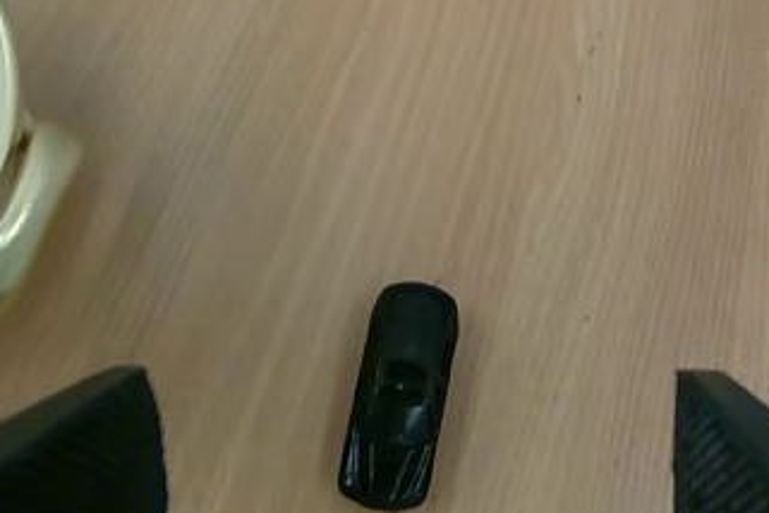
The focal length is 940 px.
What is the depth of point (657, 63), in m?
0.379
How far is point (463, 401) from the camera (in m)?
0.304
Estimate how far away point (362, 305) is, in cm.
31.1
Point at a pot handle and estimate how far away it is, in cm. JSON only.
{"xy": [51, 157], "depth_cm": 21.9}
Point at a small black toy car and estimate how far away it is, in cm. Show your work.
Pixel: (413, 327)
Edge pixels: (378, 509), (423, 283)
Apparent size = √((423 − 378)² + (509 − 283)²) = 230 px
Physical size ≈ 6.9 cm
Distance from the camera = focal length × physical size ÷ apparent size = 940 × 6.9 ÷ 230 = 28.2 cm
